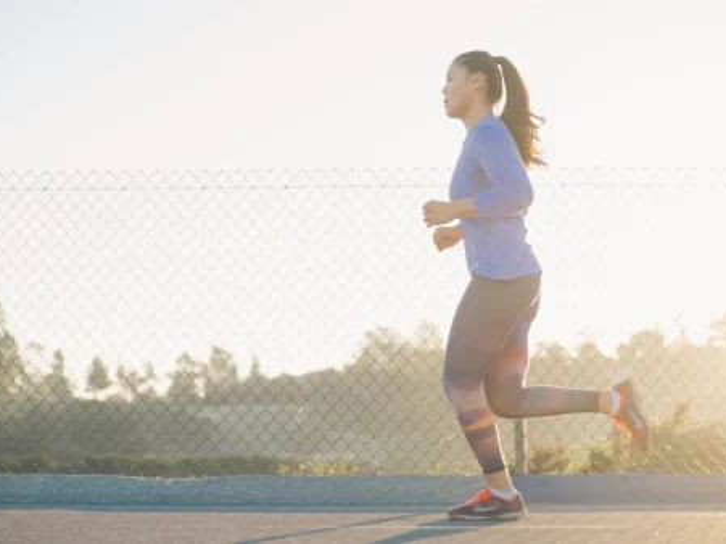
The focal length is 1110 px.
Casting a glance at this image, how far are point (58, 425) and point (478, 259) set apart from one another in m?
3.18

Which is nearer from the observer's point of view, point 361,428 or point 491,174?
point 491,174

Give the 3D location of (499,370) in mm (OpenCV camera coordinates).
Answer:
(497, 360, 4037)

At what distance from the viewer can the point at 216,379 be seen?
5870 millimetres

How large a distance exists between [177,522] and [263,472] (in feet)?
6.23

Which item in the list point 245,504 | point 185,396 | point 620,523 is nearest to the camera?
point 620,523

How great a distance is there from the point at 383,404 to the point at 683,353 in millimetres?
1597

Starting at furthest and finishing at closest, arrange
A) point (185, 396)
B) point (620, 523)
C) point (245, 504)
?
point (185, 396)
point (245, 504)
point (620, 523)

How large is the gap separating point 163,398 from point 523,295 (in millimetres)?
2756

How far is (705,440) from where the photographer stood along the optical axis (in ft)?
19.9

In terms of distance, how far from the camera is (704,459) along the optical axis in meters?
6.01

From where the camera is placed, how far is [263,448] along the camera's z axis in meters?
5.76

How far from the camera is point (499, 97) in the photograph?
13.6 feet

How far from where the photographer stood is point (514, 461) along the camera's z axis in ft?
18.0

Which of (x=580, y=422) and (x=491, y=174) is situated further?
(x=580, y=422)

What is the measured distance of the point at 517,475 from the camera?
5.25 meters

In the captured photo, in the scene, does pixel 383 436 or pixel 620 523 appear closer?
pixel 620 523

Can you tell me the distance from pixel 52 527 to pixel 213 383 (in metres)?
2.11

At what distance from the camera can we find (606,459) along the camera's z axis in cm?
591

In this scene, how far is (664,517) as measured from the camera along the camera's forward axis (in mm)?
3971

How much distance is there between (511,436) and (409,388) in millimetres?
595

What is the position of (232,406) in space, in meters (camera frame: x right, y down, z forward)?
(-0.69, 0.72, 5.89)

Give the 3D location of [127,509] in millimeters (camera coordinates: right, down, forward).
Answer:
(-998, 1008, 4690)
